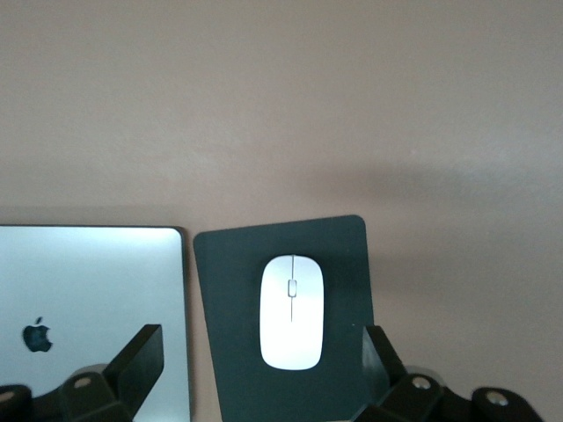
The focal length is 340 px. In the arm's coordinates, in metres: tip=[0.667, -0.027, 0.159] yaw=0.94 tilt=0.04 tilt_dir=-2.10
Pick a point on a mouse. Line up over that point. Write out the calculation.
Mouse: pixel (292, 289)
Spot straight below the gripper: (280, 268)
Error right in the picture ≈ 0.011 m
Error up in the picture ≈ -0.019 m
Picture right, in the arm's axes = (cos(yaw), sin(yaw)) = (cos(0.94), sin(0.94)) = (0.590, 0.808)
Picture up, in the arm's axes = (-sin(yaw), cos(yaw)) = (-0.808, 0.590)
Move = error right · picture right + error up · picture up = 0.011 · (0.590, 0.808) + (-0.019) · (-0.808, 0.590) = (0.022, -0.002) m
Goal = tip + move = (0.667, -0.027) + (0.022, -0.002) = (0.689, -0.029) m
Length of the move = √(0.022² + (-0.002)²) = 0.022 m
Lined up before the move (within 0.02 m)? 0.022 ≥ 0.02, so no
